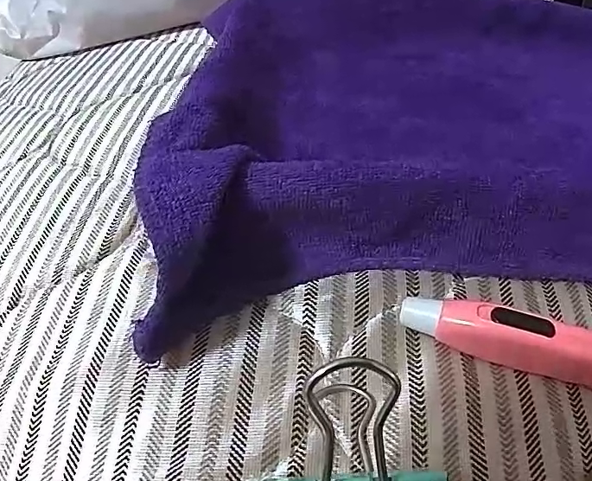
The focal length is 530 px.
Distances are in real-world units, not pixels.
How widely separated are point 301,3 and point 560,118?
15.8cm

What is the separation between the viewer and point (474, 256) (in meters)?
0.159

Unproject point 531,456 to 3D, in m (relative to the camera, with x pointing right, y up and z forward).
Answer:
(0.059, -0.052, 0.116)

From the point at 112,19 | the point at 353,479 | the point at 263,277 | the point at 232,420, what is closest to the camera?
the point at 353,479

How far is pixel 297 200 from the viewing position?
0.149 metres

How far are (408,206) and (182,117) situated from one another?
0.257 ft

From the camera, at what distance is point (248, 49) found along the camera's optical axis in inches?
9.66

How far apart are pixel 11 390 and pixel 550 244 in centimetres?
17.2

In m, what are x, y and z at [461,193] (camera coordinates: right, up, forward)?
(0.047, 0.015, 0.147)

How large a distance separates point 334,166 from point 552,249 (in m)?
0.072

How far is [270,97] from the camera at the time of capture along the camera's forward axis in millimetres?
236

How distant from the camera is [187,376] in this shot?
14.2cm

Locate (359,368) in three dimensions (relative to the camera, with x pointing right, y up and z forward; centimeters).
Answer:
(1.7, -3.4, 13.9)

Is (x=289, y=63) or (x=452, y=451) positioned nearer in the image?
(x=452, y=451)

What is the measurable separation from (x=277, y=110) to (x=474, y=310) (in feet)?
0.440

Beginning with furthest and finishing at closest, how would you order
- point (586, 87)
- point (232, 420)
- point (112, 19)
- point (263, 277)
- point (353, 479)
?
point (112, 19), point (586, 87), point (263, 277), point (232, 420), point (353, 479)

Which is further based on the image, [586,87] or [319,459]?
[586,87]

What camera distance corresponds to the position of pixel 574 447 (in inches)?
4.56

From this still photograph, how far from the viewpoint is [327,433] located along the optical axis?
123mm

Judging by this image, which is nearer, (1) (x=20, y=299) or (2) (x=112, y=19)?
(1) (x=20, y=299)

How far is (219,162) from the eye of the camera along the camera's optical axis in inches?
5.61

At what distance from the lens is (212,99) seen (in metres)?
0.185

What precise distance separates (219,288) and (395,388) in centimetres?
5.8
